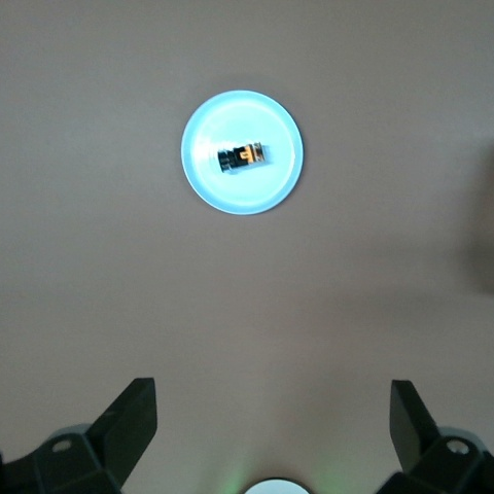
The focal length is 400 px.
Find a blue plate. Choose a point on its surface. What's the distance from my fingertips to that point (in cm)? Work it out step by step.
Where the fingertips would meet: at (273, 402), depth ≈ 16.4 cm
Blue plate: at (237, 118), depth ≈ 61.0 cm
Forward = object depth − fingertip depth = 61.0 − 16.4 = 44.6 cm
Right of the fingertips ≈ -8.4 cm
Down from the fingertips ≈ -26.5 cm
Straight-line distance = √(forward² + right² + down²) = √(44.6² + (-8.4)² + (-26.5)²) = 52.6 cm
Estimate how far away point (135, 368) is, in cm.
68.7
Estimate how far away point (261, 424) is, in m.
0.70
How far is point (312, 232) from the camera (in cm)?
64.6
